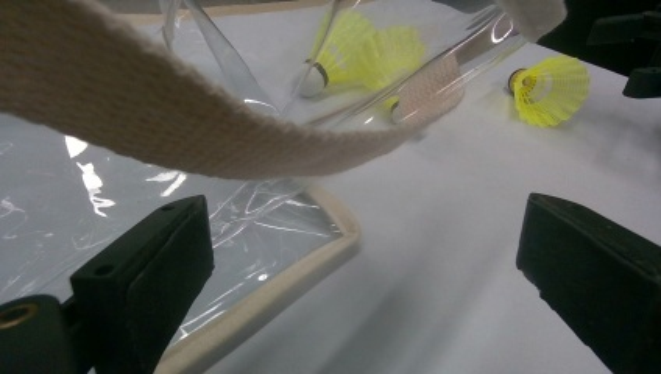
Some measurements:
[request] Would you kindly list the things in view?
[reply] Clear bag, beige strap, yellow shuttlecocks, dark gripper jaws, white surface.
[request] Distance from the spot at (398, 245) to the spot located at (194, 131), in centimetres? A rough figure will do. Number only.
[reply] 16
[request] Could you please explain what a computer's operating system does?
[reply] It manages the computer's hardware and lets other programs run on it.
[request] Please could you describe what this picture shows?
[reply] Open dark gripper jaws are near a clear plastic bag with beige trim and a woven strap, with bright yellow shuttlecocks beyond on a white surface.
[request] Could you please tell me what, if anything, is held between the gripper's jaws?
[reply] Nothing; the jaws are open.
